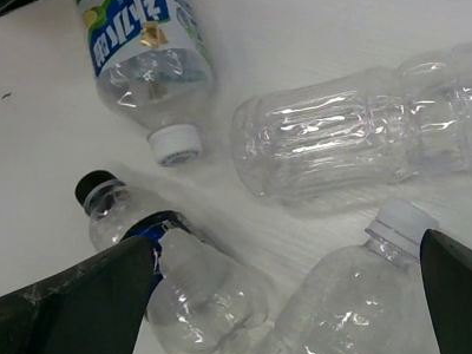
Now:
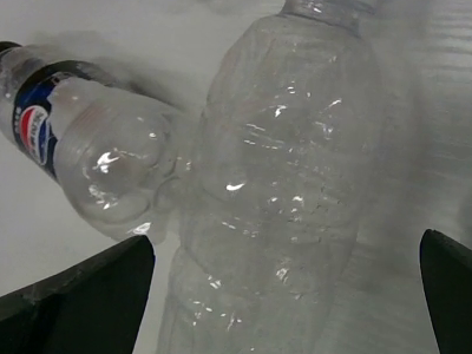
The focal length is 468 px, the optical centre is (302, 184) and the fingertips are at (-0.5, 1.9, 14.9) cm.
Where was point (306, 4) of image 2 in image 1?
[379, 246]
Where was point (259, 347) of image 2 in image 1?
out of view
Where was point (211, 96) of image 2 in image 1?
[306, 285]
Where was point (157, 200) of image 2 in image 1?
[228, 342]
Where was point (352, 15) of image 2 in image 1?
[405, 261]
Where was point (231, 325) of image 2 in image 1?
out of view
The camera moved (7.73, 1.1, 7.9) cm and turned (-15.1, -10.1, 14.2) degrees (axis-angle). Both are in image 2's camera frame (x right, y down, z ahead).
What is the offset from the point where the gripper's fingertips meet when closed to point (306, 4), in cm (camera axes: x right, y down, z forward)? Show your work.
In image 1: (379, 246)
Lens distortion: small
Without the rotation = (379, 246) rotated by (15.1, 10.1, -14.2) degrees = (466, 90)
Parallax in x = 466 − 306 = 160 px
Pixels from centre = 466 − 302 = 164 px
Depth = (focal length × move right − pixels from centre × move ahead) ÷ parallax = (468 × 7.73 − 164 × 7.9) ÷ 160 = (3617.64 − 1295.6) ÷ 160 = 2322.04 ÷ 160 = 14.5 cm
Right of the camera = (x − centre x) × depth ÷ focal length = (306 − 302) × 14.5 ÷ 468 = 0.1 cm
Down from the camera = (y − centre y) × depth ÷ focal length = (4 − 184) × 14.5 ÷ 468 = -5.6 cm
From the fingertips = (right, down, depth) − fingertips = (0.1, -5.6, 14.5) − (-0.5, 1.9, 14.9) = (0.6, -7.5, -0.4) cm
Between the fingers? no
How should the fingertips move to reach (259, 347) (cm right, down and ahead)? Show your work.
In image 1: out of view, so can't triangulate
Depth by eye ≈ 17.8 cm
Right of the camera = (x − centre x) × depth ÷ focal length = (259 − 302) × 17.8 ÷ 468 = -1.6 cm
Down from the camera = (y − centre y) × depth ÷ focal length = (347 − 184) × 17.8 ÷ 468 = 6.2 cm
From the fingertips = (right, down, depth) − fingertips = (-1.6, 6.2, 17.8) − (-0.5, 1.9, 14.9) = (-1.1, 4.3, 2.9) cm
Between the fingers? no
